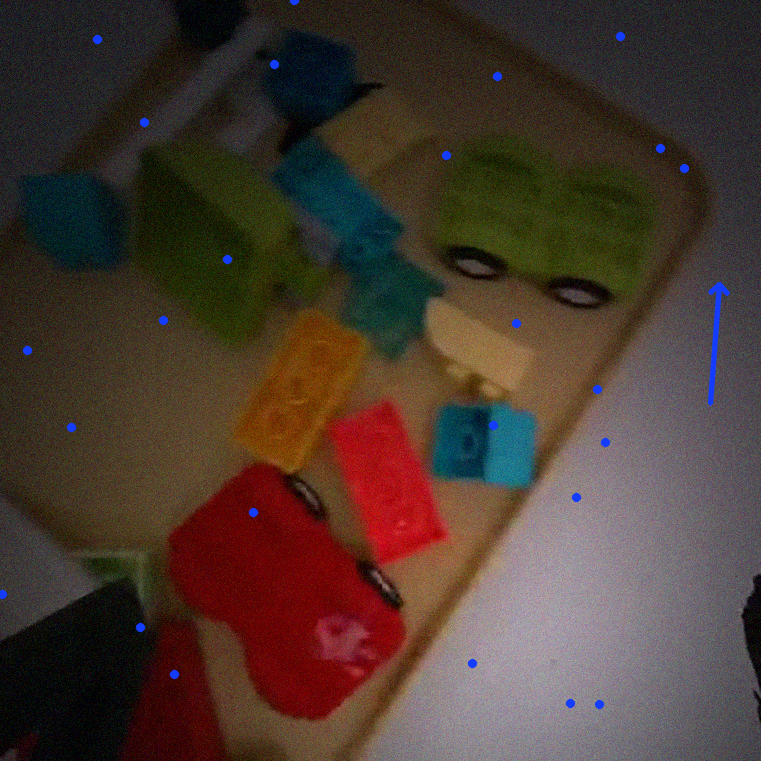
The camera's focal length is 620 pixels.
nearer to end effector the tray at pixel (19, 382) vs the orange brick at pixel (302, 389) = The orange brick
